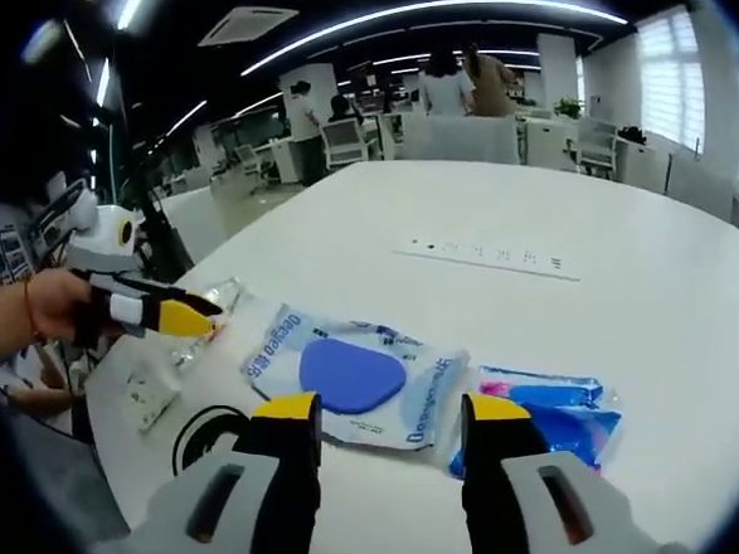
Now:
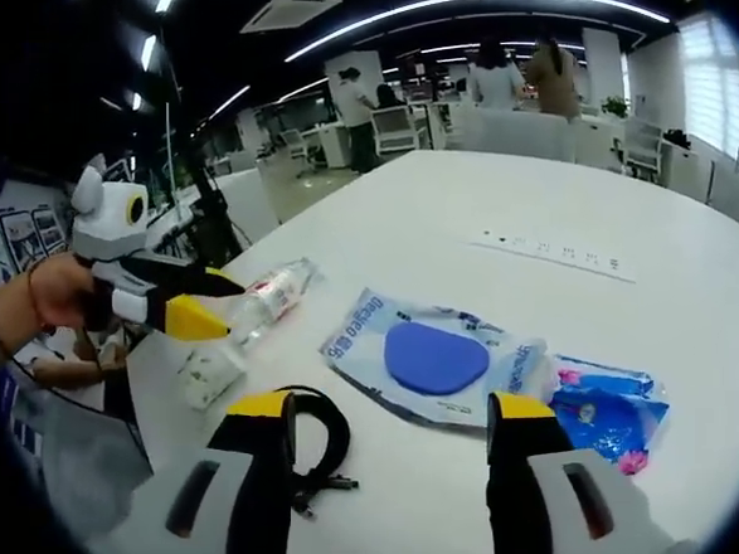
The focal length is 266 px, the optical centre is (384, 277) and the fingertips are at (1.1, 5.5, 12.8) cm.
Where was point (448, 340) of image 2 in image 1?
[364, 356]
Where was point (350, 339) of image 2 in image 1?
[268, 358]
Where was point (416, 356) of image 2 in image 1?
[330, 374]
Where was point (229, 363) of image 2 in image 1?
[163, 384]
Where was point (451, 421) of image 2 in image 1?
[361, 441]
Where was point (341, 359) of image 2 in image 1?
[259, 378]
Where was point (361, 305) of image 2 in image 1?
[279, 323]
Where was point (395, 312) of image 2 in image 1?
[312, 329]
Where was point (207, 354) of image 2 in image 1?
[144, 376]
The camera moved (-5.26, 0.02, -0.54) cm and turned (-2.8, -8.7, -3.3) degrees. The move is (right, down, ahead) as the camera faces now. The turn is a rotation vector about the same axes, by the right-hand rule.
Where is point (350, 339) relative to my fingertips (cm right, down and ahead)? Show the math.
Same point in image 1: (268, 358)
Lens distortion: too large to triangulate
Depth by eye ≈ 28.5 cm
Right of the camera ≈ -3.7 cm
Down from the camera ≈ 6.8 cm
Offset = (right, down, depth) - fingertips = (-3.7, 6.8, 28.5) - (1.1, 5.5, 12.8) = (-4.8, 1.3, 15.7) cm
Is that point where the fingertips would close? no
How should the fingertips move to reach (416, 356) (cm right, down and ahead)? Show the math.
Same point in image 1: (330, 374)
Lens distortion: too large to triangulate
Depth by eye ≈ 25.6 cm
Right of the camera ≈ 3.1 cm
Down from the camera ≈ 7.9 cm
Offset = (right, down, depth) - fingertips = (3.1, 7.9, 25.6) - (1.1, 5.5, 12.8) = (2.0, 2.4, 12.8) cm
Is that point where the fingertips would close? no
